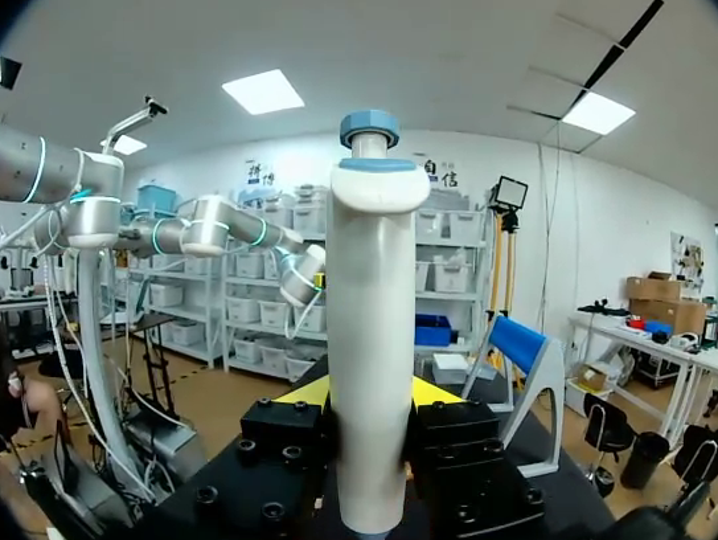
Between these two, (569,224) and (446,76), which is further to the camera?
(569,224)

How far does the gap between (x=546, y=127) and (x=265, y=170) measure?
3.13 meters

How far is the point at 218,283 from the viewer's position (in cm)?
283.6

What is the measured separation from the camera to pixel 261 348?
2415 millimetres

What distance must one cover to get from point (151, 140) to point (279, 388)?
3.45 metres

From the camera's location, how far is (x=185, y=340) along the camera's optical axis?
8.735 feet

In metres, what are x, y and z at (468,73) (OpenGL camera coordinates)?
(0.819, 1.521, -1.632)

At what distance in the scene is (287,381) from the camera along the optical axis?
243.6cm

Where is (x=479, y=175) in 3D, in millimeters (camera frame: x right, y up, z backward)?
(1226, 982, -2566)

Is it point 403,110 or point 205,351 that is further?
point 205,351

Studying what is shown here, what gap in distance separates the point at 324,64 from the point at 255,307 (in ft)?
7.21

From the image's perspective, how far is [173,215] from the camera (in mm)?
3196

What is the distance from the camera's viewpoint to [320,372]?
0.91 meters

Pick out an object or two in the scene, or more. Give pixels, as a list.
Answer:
- blue cap (369, 126)

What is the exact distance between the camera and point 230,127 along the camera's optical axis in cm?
267.1

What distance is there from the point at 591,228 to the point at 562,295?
888 millimetres

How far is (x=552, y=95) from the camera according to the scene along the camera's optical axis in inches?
62.06

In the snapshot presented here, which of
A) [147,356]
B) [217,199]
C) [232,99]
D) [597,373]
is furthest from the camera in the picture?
[232,99]
